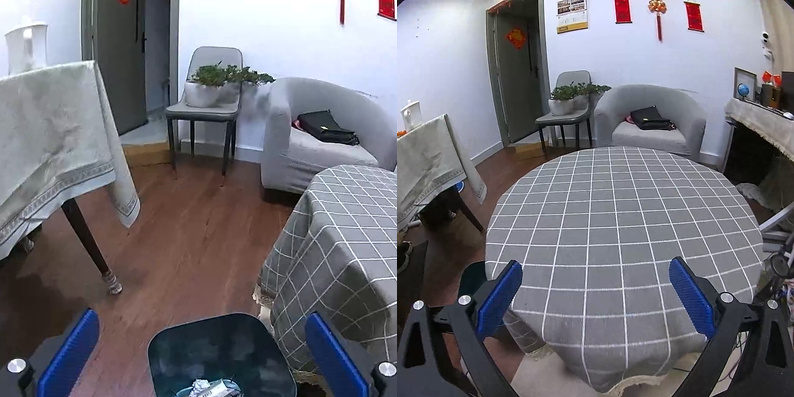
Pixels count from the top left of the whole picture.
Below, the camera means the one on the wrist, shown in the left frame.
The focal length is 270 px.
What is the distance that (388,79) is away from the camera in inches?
52.34

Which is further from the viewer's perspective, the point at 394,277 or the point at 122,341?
the point at 122,341

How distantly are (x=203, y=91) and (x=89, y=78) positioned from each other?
3.414 ft

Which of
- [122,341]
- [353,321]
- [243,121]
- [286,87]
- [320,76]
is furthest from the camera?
[243,121]

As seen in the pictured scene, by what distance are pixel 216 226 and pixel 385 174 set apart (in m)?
0.802

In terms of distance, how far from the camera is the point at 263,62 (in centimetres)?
158.4

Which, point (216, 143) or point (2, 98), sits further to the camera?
point (216, 143)

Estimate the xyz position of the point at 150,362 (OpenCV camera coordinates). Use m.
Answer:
(-0.082, 0.269, 0.378)

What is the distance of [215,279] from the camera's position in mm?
911

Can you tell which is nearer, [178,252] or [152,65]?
[178,252]

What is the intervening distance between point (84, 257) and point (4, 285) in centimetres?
37.7

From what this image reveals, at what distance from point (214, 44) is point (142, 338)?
5.780ft

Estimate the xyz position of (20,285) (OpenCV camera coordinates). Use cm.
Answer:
(-70.7, 31.5, 83.9)

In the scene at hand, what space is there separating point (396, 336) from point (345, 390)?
0.681ft

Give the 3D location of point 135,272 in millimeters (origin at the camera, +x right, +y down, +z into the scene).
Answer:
(-233, 268, 941)

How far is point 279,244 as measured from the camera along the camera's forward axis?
0.476 meters

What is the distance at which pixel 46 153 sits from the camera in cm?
44.5

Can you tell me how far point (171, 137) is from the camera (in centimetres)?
154.6

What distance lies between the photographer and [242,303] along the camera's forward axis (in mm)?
822

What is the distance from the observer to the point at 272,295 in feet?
1.589

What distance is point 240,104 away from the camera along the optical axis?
164.3cm

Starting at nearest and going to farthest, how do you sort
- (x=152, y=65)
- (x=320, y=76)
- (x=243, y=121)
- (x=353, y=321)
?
(x=353, y=321) < (x=320, y=76) < (x=243, y=121) < (x=152, y=65)

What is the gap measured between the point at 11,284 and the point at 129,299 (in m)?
0.527
